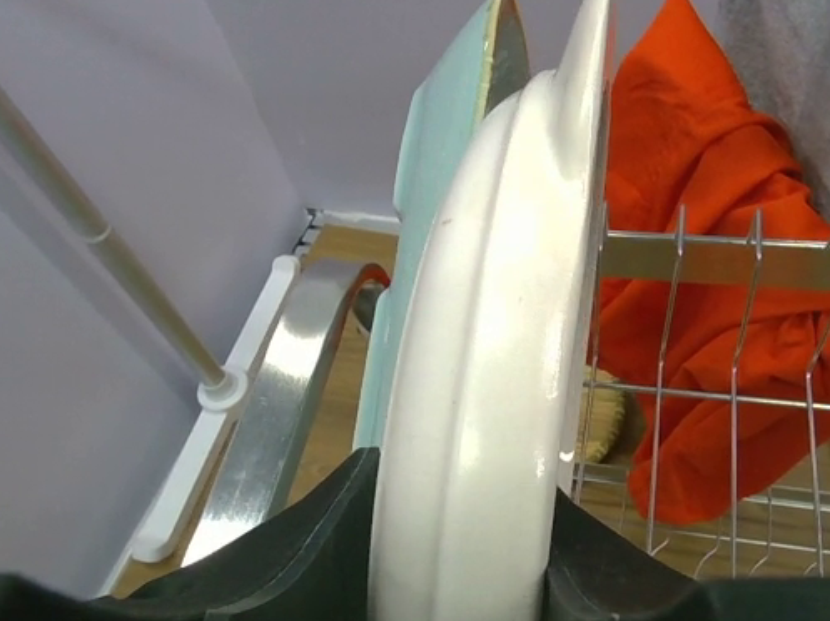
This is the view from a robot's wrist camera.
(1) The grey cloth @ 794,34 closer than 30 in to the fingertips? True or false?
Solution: True.
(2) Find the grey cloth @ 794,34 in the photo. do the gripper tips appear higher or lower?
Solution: Lower.
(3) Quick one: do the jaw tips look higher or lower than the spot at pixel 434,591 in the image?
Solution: Higher.
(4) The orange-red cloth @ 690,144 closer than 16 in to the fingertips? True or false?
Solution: True.
